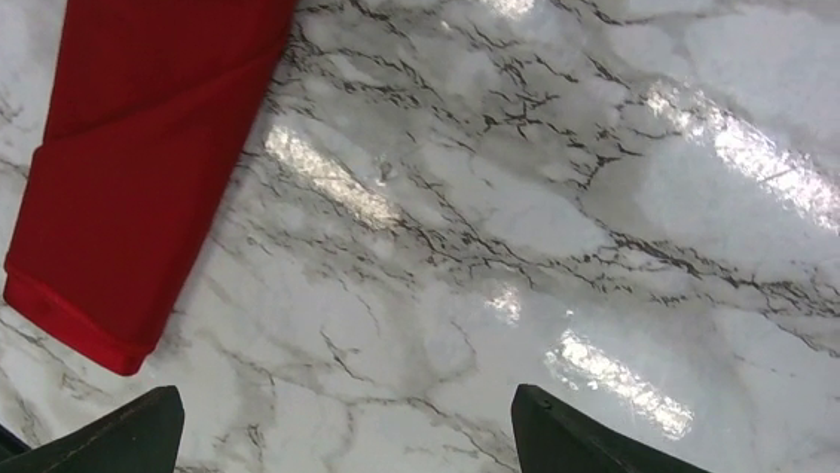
In the direction the gripper is pointing, how far off is the cloth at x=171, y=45?
approximately 5.4 inches
To get my fingers lined up with the cloth, which way and how far do I move sideways?
2.6 inches to the left
